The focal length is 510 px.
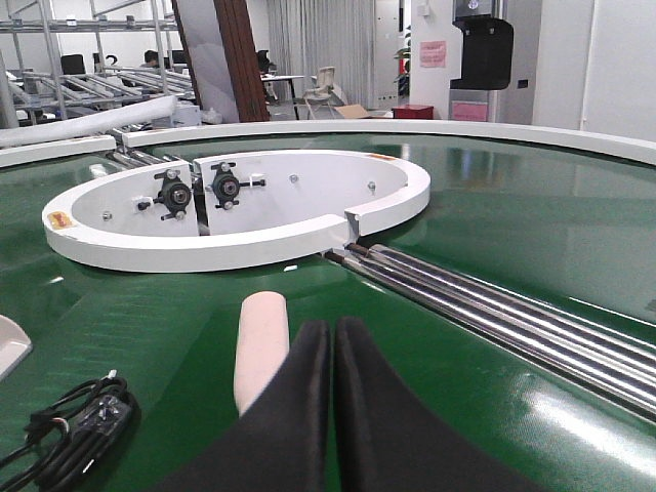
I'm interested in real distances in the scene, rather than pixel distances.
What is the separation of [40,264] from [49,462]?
1.383 ft

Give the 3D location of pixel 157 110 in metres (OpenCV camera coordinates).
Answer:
(-0.646, -0.449, 1.929)

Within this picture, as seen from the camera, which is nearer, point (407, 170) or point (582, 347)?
point (582, 347)

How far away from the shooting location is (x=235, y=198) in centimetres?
115.1

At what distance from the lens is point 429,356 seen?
0.438m

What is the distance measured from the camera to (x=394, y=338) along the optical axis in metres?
0.465

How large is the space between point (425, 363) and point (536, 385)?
86mm

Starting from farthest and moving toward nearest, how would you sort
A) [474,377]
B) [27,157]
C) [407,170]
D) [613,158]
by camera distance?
[27,157], [613,158], [407,170], [474,377]

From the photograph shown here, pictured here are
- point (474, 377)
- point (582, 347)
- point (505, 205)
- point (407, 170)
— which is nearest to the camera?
point (474, 377)

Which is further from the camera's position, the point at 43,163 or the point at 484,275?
the point at 43,163

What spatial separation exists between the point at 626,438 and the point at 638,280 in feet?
0.907

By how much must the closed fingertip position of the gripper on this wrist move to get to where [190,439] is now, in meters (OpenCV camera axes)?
(-0.097, 0.118, 0.238)

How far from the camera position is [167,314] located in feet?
1.738

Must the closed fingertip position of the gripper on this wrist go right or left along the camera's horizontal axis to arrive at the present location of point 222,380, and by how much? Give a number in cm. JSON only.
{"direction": "left", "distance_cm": 8.7}

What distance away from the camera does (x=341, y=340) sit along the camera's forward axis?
0.351 ft

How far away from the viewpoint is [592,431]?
1.129ft

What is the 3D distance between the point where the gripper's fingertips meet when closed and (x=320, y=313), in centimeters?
40.2

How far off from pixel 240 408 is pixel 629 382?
29.5cm

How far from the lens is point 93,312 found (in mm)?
541

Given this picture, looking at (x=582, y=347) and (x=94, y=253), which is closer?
(x=582, y=347)

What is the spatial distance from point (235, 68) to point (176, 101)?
10.57 inches

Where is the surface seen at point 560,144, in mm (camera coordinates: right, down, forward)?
(574, -210, 1264)

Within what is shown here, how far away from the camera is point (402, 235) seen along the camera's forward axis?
737 millimetres

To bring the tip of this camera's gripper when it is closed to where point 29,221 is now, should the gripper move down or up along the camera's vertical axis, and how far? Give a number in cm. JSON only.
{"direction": "up", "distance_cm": 4.1}

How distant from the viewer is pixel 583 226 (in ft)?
2.405

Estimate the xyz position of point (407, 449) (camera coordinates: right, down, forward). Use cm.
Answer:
(1.0, 2.9, 6.7)

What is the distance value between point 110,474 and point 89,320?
0.227m
